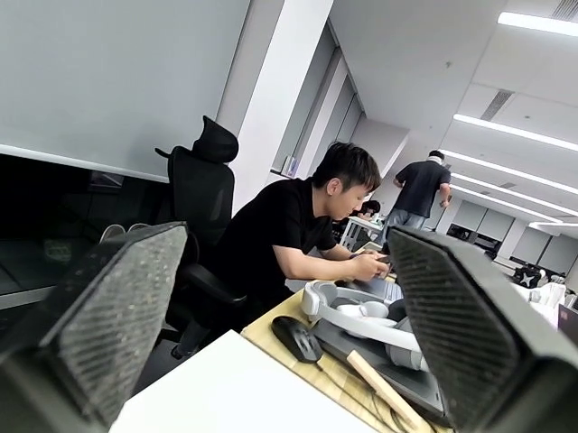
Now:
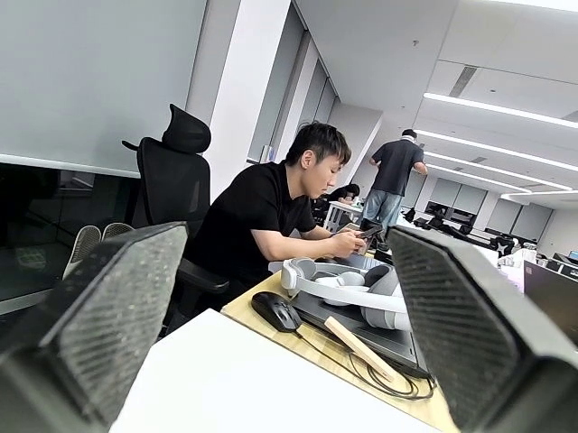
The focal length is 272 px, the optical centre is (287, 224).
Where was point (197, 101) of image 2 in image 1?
[227, 113]
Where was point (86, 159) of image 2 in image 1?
[118, 162]
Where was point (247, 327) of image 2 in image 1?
[266, 353]
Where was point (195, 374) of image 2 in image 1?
[213, 405]
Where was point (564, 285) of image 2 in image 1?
out of view
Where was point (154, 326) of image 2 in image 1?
on the gripper
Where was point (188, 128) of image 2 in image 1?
[218, 139]
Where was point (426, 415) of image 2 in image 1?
out of view
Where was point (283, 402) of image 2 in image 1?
out of view
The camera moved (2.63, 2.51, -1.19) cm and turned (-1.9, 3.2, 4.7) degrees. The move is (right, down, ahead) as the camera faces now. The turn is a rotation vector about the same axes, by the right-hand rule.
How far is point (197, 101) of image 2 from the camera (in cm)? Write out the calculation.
In image 1: (227, 113)
Lens distortion: small
Without the rotation = (227, 113) rotated by (1.9, -3.2, -4.7) degrees = (200, 107)
Parallax in y = 107 − 101 = 6 px, too small to triangulate
Estimated depth ≈ 132.2 cm
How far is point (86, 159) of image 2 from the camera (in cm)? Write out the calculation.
In image 1: (118, 162)
Lens distortion: small
Without the rotation = (118, 162) rotated by (1.9, -3.2, -4.7) degrees = (90, 165)
Parallax in y = 165 − 159 = 6 px, too small to triangulate
Estimated depth ≈ 102.5 cm
